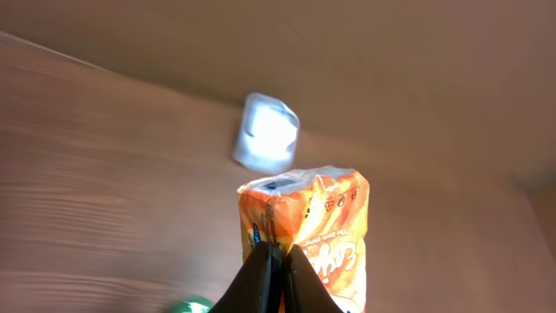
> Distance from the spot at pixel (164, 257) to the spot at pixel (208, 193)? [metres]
It's about 0.133 metres.
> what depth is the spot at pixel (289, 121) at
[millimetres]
It's about 578 millimetres away.
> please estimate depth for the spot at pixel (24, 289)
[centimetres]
The depth is 37.5 centimetres.
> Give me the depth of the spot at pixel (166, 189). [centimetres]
Around 50.6 centimetres.
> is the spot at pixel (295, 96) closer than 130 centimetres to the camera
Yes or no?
Yes.
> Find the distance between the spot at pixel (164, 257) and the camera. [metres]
It's roughly 0.455 metres from the lens.
